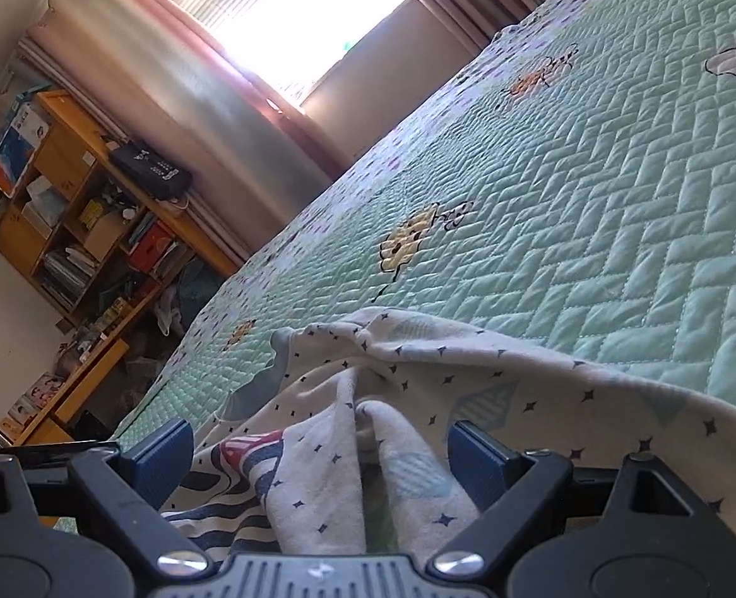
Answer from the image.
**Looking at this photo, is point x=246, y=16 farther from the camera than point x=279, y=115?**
Yep

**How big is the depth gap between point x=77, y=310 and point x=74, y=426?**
0.75m

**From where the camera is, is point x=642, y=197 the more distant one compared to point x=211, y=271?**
Nope

